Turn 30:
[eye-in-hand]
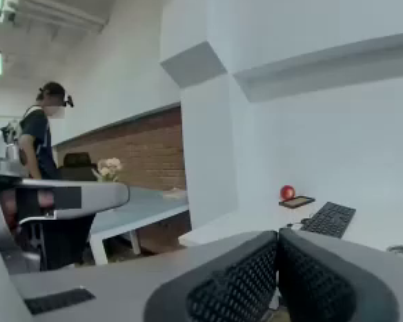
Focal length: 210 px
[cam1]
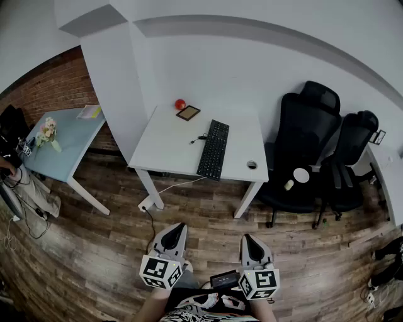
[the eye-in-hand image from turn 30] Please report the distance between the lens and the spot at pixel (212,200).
Approximately 1.32m.
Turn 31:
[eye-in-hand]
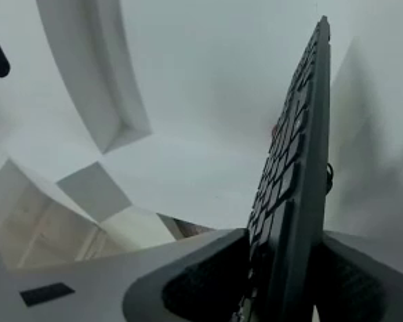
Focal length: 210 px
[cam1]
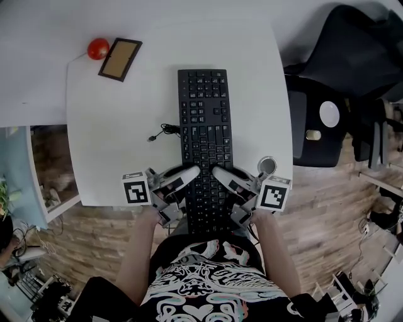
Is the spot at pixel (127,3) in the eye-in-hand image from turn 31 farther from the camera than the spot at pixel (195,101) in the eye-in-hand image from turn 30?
No.
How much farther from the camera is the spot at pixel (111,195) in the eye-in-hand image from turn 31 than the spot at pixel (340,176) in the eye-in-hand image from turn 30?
0.20m.
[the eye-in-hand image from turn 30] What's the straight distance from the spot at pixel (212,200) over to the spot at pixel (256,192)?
Approximately 0.27m.
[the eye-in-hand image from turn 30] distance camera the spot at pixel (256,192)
Approximately 1.27m.
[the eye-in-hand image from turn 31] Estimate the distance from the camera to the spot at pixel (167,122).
Approximately 0.84m.
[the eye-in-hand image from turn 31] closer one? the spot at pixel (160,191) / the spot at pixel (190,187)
The spot at pixel (190,187).
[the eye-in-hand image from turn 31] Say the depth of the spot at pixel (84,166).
Approximately 0.91m.
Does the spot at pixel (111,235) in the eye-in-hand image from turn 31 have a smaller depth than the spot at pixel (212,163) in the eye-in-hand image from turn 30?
No.
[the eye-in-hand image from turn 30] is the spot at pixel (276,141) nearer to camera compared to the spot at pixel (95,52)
Yes.
